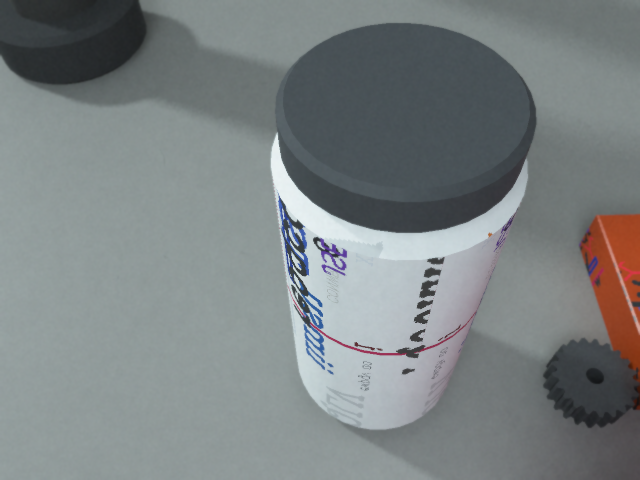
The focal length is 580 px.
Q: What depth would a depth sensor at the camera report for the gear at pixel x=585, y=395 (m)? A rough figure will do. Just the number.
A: 0.23
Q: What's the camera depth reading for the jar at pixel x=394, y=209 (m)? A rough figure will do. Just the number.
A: 0.12
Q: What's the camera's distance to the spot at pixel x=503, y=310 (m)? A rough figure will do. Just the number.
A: 0.27
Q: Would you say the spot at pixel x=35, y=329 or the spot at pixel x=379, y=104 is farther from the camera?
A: spot at pixel x=35, y=329
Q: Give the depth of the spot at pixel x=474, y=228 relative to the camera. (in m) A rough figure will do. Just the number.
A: 0.14
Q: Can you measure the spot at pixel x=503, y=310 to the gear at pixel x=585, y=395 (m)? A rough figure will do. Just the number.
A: 0.05
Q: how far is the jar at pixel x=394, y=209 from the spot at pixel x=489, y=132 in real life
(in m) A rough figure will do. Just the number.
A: 0.03
